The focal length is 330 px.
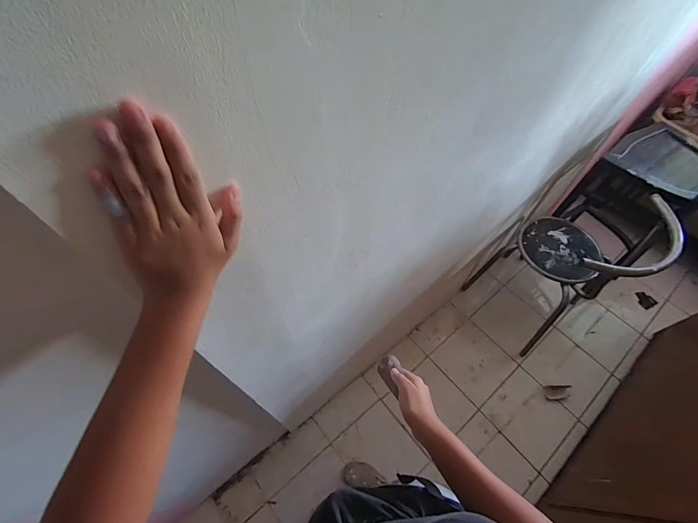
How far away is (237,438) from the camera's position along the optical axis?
53.38 inches

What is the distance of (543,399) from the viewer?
1574 millimetres

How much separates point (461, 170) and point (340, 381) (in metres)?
1.120

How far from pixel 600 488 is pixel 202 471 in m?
1.415

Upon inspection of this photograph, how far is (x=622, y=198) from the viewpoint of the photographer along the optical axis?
4.828ft

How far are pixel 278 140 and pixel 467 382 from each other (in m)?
1.597

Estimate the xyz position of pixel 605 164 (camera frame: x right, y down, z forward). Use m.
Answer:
(1.090, -0.412, 1.402)

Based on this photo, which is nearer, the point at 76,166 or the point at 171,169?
the point at 76,166

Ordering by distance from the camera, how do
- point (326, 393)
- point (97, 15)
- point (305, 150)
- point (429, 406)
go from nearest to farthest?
point (97, 15) → point (305, 150) → point (429, 406) → point (326, 393)

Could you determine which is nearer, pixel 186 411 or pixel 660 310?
pixel 186 411

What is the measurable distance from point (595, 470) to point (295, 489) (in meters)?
1.129

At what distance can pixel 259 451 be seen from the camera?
1374 mm

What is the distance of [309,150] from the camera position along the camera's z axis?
349mm

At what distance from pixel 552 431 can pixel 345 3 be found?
183.1 centimetres

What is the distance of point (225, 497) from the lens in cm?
130.7

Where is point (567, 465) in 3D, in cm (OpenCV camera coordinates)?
(94.5, 88.6, 143.1)

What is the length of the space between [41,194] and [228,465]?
144.3 centimetres

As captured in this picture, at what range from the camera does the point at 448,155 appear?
2.196 feet

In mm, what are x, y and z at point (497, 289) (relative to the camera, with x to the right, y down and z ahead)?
(887, 166, 1975)

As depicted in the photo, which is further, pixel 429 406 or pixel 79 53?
pixel 429 406

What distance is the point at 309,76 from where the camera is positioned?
28.9cm

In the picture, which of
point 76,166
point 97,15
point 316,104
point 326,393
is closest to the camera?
point 97,15

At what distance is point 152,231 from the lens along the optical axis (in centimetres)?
26.3
